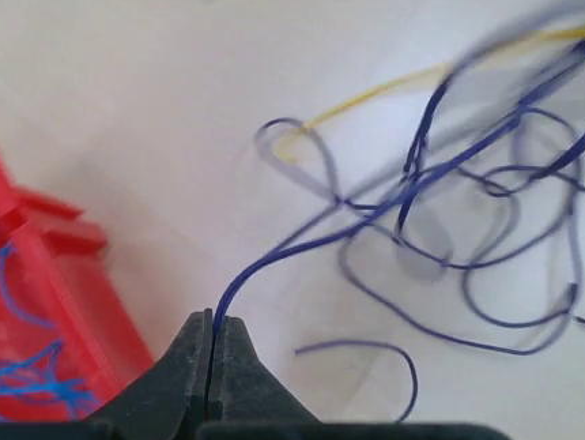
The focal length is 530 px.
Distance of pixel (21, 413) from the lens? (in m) It's about 0.250 meters away.
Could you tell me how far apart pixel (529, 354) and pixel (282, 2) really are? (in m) 0.203 meters
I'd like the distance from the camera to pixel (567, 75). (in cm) I'd estimate 26.0 centimeters.
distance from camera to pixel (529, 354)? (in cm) The depth is 24.4 centimeters.
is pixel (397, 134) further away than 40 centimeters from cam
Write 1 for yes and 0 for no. 0
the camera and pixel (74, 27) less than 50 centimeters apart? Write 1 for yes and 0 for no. 1
